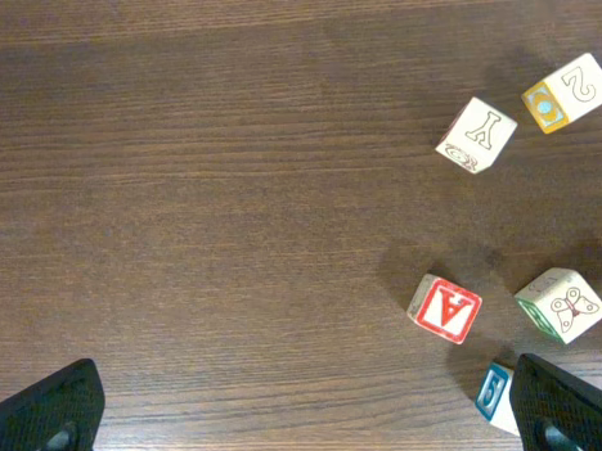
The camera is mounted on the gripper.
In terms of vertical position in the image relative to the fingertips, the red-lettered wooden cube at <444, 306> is further up.
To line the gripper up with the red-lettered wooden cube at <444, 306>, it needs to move 7.8 cm right.
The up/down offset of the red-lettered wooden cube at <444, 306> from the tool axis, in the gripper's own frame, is 7.1 cm down.
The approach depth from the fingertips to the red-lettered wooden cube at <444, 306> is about 12.6 cm.
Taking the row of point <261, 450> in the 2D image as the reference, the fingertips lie above it.
